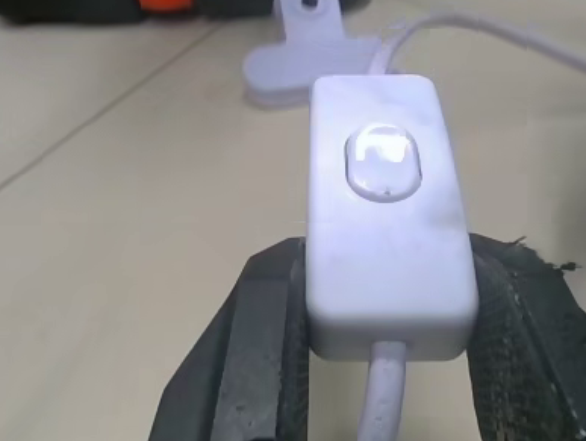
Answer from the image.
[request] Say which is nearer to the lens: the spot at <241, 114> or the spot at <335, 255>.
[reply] The spot at <335, 255>
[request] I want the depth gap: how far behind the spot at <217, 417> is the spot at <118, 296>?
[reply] 0.138 meters
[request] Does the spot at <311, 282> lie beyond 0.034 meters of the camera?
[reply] Yes
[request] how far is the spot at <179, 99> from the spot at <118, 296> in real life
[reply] 0.128 meters
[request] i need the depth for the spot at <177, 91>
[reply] 0.302 meters
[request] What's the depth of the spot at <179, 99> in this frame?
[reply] 0.297 meters
